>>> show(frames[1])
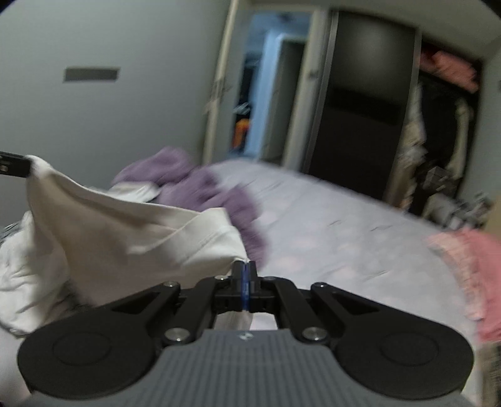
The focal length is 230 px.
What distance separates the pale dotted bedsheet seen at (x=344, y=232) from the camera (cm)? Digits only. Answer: 91
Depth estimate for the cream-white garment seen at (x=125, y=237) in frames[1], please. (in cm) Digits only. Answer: 15
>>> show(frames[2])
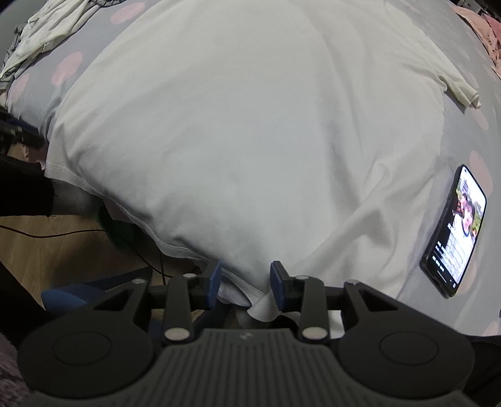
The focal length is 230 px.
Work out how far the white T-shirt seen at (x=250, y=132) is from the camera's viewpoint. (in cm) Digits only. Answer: 20
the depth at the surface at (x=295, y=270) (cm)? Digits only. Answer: 18
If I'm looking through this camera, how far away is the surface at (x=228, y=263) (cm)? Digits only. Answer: 20
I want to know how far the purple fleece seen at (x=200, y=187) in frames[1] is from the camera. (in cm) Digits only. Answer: 65
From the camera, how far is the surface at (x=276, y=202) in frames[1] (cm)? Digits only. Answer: 106
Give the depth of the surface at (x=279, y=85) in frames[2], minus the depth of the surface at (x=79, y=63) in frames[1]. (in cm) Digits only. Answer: -79
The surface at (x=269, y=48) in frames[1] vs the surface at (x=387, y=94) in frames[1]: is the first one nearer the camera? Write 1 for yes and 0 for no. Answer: 0
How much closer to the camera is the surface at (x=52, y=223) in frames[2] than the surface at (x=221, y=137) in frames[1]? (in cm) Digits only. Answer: 176
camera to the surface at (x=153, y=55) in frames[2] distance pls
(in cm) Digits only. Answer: 22
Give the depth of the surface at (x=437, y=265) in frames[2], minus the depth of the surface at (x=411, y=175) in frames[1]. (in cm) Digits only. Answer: -186
